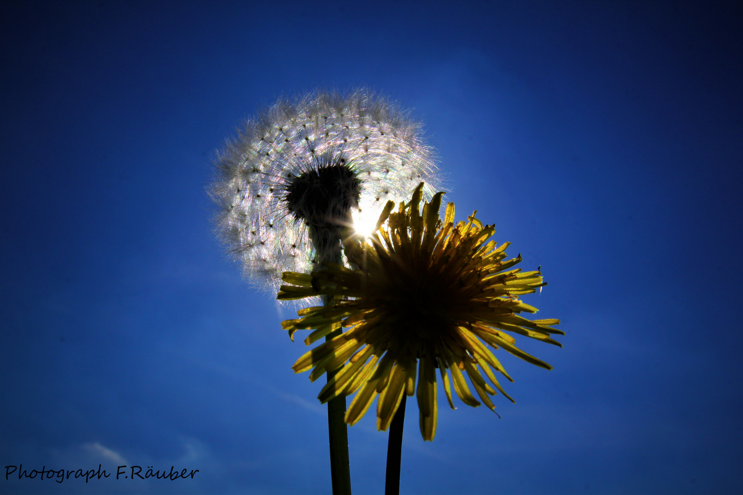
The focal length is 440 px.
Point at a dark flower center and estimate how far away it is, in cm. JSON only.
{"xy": [324, 195], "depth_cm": 8.4}
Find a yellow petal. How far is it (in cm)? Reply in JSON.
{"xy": [390, 398], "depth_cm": 6.0}
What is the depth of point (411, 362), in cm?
6.1
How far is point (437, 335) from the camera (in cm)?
6.3
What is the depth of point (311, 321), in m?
0.063
